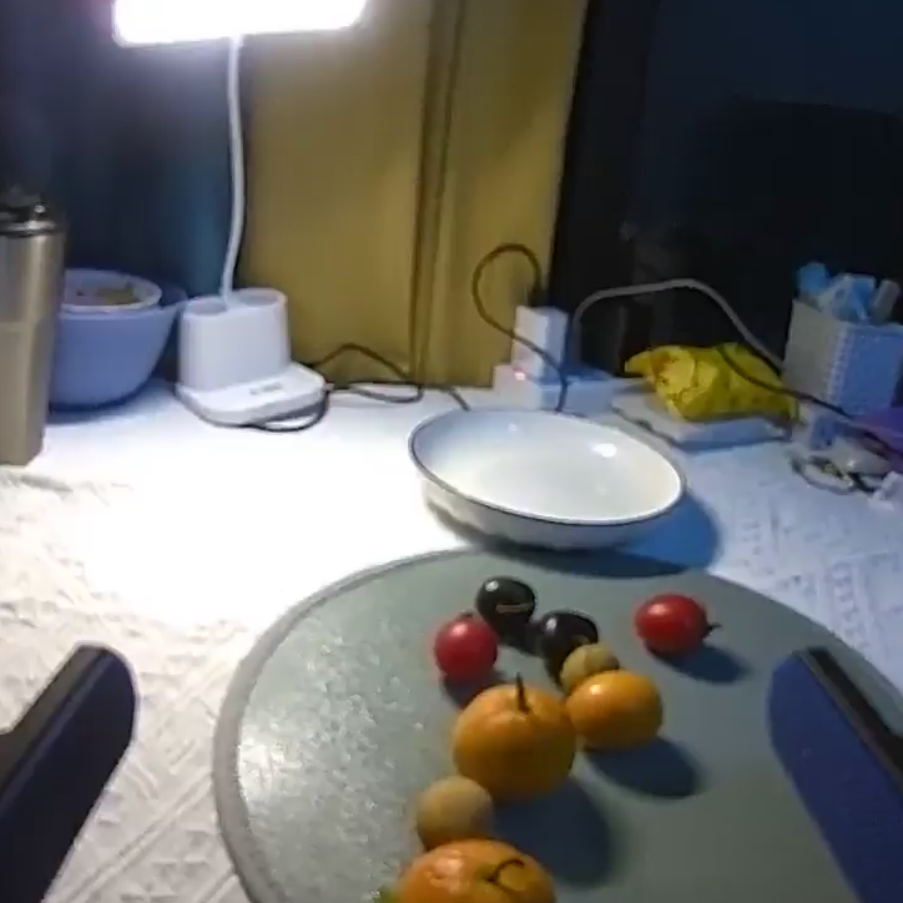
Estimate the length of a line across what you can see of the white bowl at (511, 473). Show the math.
Actual span ≈ 17.3 cm
Edges: (411, 455), (676, 503)
Apparent span = √((676 - 411)² + (503 - 455)²) = 269 px
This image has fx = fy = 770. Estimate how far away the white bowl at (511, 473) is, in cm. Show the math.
Distance = focal length × actual span / apparent span = 770 × 17.3 / 269 = 49.5 cm
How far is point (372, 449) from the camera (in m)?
0.54
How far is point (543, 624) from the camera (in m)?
0.33
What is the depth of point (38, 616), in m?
0.30
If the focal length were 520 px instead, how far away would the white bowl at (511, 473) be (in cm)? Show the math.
Distance = focal length × actual span / apparent span = 520 × 17.3 / 269 = 33.4 cm
